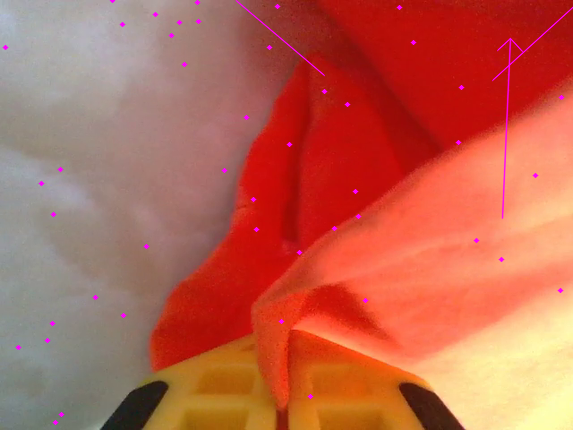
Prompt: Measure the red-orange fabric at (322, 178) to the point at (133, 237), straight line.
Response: 51 mm

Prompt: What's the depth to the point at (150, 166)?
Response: 80 mm

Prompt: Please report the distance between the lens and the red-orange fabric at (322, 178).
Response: 99 mm

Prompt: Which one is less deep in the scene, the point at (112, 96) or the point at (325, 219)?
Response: the point at (112, 96)

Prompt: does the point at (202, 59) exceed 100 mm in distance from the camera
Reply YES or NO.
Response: NO

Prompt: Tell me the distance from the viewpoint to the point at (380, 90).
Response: 108 mm

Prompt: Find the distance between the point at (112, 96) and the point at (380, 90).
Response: 76 mm

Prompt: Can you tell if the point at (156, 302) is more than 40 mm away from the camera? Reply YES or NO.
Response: YES

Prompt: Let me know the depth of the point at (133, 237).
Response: 80 mm

